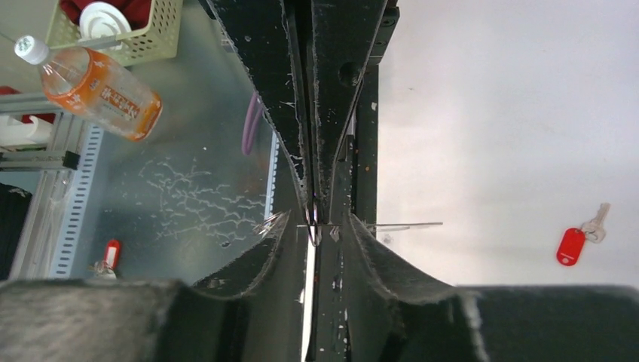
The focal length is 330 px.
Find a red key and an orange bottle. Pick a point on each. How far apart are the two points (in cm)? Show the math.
Red key: at (573, 240), depth ≈ 39.7 cm
Orange bottle: at (90, 84), depth ≈ 44.2 cm
Gap in the image plane ≈ 66.3 cm
Depth gap = 44.2 − 39.7 = 4.5 cm
Straight-line distance = √(gap in the image plane² + depth gap²) = √(66.3² + 4.5²) = 66.5 cm
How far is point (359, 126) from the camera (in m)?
0.50
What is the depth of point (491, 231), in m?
0.42
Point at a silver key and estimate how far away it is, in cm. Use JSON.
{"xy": [593, 230], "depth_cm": 39.7}
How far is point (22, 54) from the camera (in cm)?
39.4
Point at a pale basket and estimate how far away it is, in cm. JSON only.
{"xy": [149, 44], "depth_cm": 56.4}
